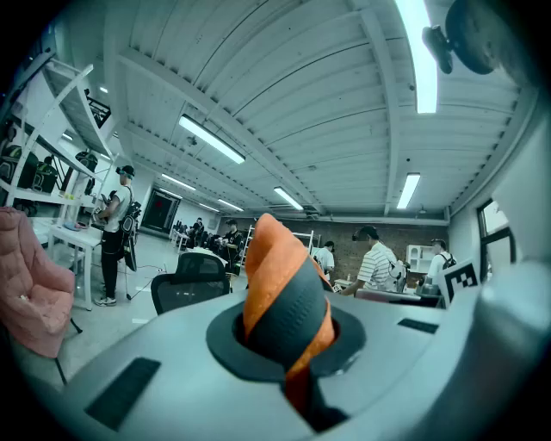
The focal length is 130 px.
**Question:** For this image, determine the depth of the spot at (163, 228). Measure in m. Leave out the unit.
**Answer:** 4.79

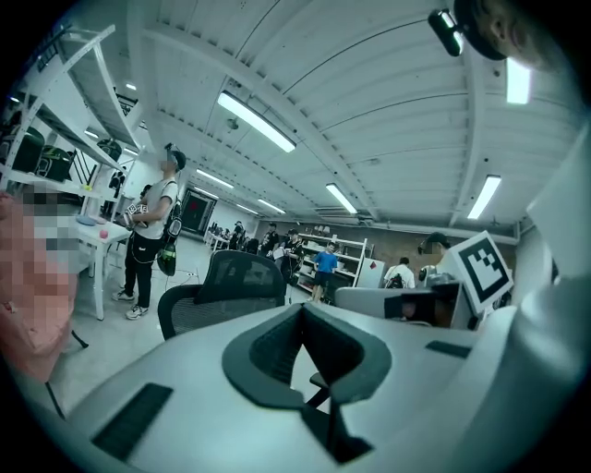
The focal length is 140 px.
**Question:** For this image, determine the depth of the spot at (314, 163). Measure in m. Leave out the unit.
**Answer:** 2.63

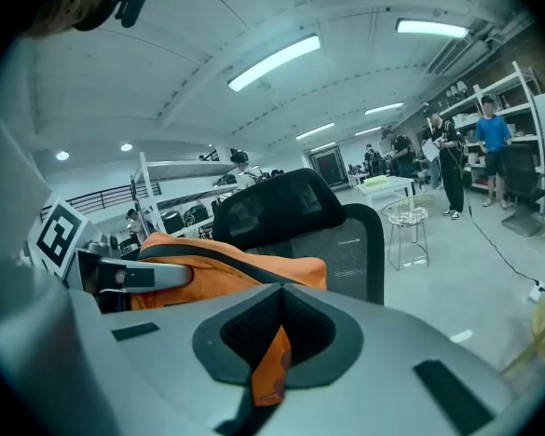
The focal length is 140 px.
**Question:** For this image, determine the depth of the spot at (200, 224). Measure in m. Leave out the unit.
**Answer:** 1.77

